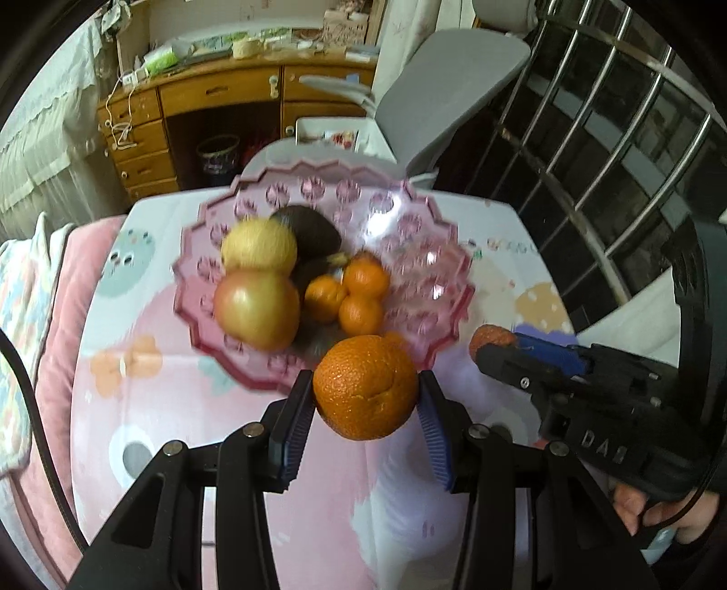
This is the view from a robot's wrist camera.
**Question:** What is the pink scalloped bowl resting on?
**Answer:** The pink bowl is on the table with the patterned cover.

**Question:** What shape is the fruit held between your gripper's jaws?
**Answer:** Round

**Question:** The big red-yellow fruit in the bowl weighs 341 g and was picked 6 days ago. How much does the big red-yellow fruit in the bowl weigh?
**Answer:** The big red-yellow fruit weighs 341 g.

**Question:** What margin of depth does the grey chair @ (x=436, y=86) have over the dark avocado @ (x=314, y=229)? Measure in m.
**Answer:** 0.187m

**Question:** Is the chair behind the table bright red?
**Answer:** No, the chair behind the table is grey.

